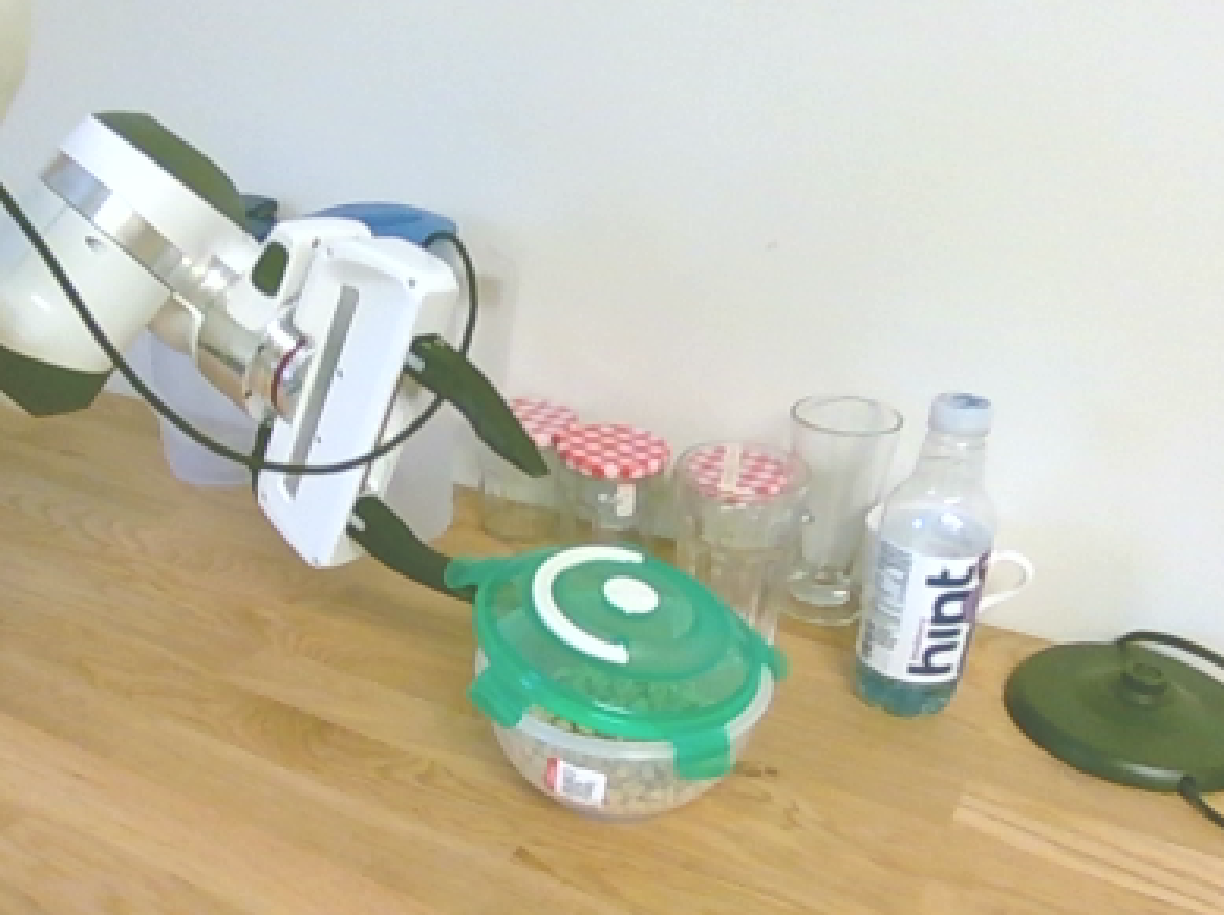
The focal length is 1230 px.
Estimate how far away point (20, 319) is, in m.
0.647
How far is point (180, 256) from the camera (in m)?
0.682
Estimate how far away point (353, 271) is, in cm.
67.2
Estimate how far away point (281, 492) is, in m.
0.759
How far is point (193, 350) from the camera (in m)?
0.739
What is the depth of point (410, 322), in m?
0.662
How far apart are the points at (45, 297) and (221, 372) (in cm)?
11.1
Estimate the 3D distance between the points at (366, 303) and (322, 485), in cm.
11.6
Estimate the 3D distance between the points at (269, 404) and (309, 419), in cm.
3.0
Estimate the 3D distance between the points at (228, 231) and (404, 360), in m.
0.135
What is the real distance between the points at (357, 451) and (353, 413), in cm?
2.2
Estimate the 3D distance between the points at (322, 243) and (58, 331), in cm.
15.0
